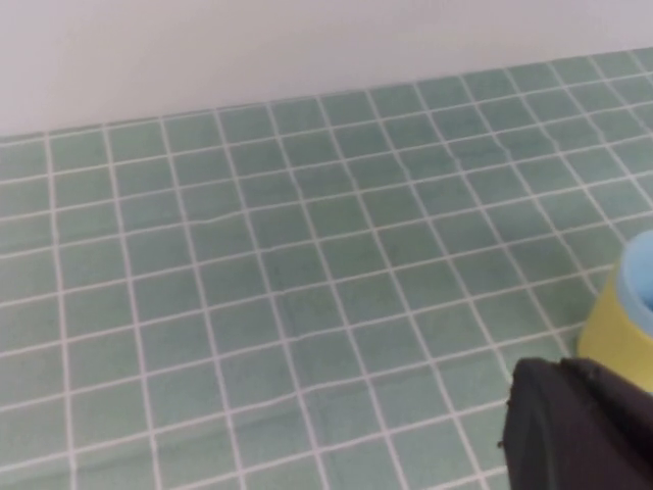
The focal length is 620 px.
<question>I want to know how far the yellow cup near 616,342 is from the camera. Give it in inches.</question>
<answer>14.2 inches</answer>
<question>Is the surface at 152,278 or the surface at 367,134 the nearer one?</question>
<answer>the surface at 152,278</answer>
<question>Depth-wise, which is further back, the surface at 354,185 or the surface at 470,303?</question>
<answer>the surface at 354,185</answer>
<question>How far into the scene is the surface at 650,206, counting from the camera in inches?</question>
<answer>18.9 inches</answer>
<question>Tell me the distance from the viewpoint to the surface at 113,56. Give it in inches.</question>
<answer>18.3 inches</answer>
